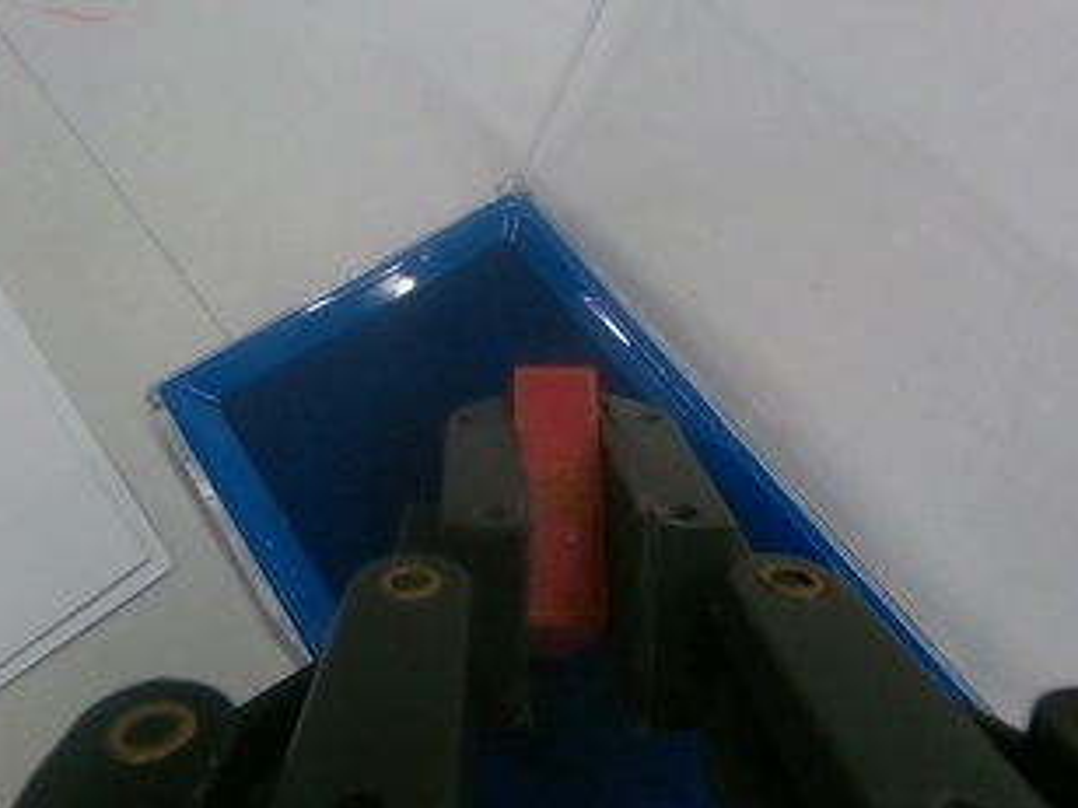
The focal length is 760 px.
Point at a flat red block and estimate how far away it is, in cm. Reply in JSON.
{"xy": [561, 501], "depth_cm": 9.3}
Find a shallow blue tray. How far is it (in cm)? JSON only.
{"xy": [341, 421], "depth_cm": 13.9}
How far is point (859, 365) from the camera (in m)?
0.16
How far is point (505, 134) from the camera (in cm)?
18.7
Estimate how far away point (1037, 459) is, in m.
0.15
